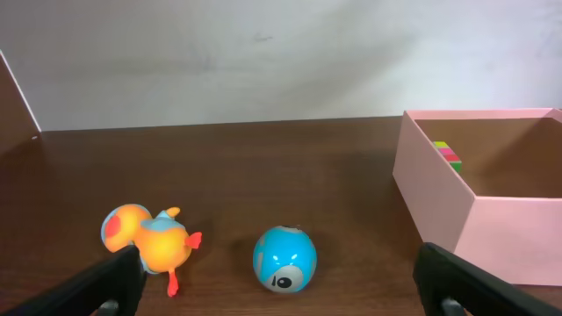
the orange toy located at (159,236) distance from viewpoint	27 centimetres
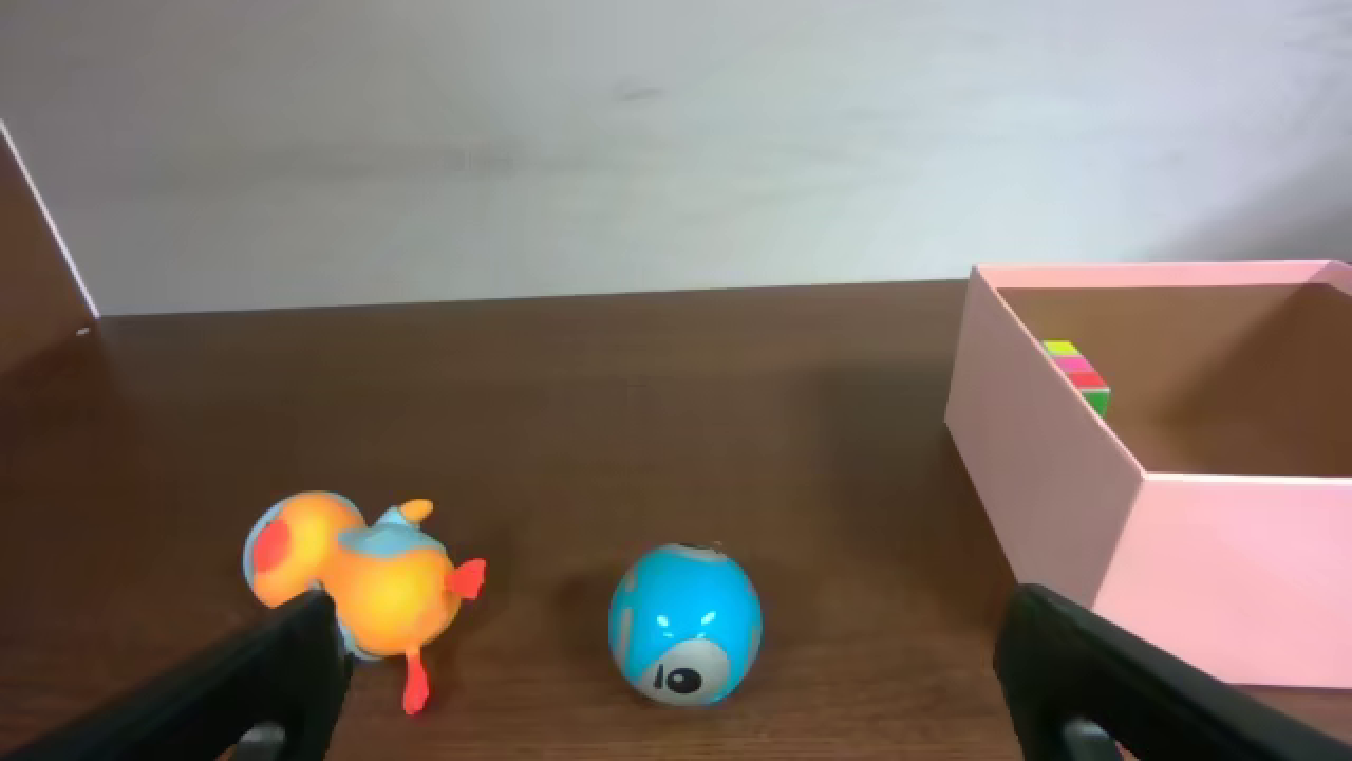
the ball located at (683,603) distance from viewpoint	24 centimetres
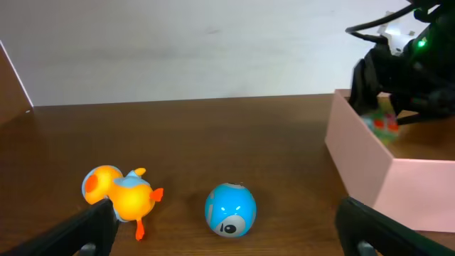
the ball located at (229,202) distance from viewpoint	24 centimetres
